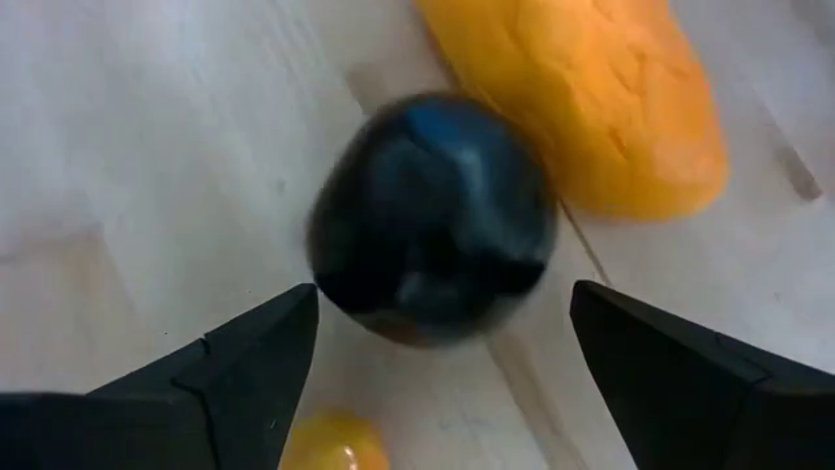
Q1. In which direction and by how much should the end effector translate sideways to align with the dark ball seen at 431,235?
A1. That's 0.3 inches to the left.

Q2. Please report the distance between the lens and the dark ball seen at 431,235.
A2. It's 3.6 inches away.

